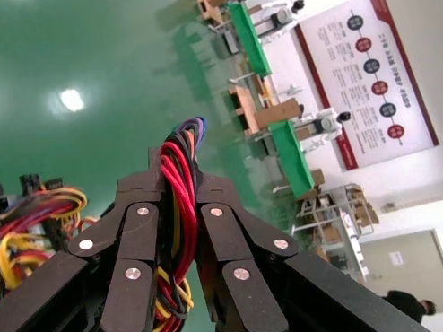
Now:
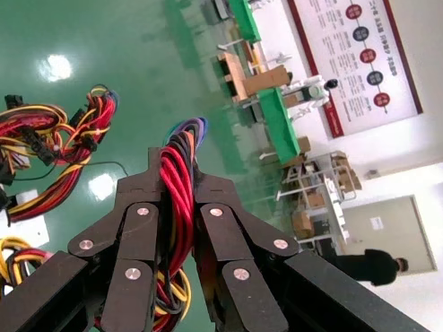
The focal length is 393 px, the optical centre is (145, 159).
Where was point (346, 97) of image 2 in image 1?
[359, 129]
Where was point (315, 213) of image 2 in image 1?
[331, 247]
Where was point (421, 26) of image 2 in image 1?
[432, 58]
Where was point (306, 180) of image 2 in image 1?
[321, 214]
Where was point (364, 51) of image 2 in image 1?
[376, 83]
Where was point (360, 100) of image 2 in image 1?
[374, 131]
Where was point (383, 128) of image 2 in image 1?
[398, 160]
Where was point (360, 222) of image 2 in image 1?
[378, 257]
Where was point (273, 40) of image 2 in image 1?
[283, 74]
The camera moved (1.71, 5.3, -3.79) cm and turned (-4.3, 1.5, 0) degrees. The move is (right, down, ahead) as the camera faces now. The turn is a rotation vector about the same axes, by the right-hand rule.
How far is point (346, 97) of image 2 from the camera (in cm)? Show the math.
Match in image 1: (359, 129)
Lens distortion: small
With the camera's turn undone = (359, 129) rotated by (4.3, -1.5, 0) degrees = (348, 100)
Disparity in y = 100 - 97 = 3 px, too small to triangulate
Estimated depth ≈ 679.6 cm
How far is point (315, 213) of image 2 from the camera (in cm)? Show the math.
Match in image 1: (331, 247)
Lens distortion: small
With the camera's turn undone = (331, 247) rotated by (4.3, -1.5, 0) degrees = (316, 216)
Disparity in y = 216 - 213 = 3 px, too small to triangulate
Estimated depth ≈ 661.6 cm
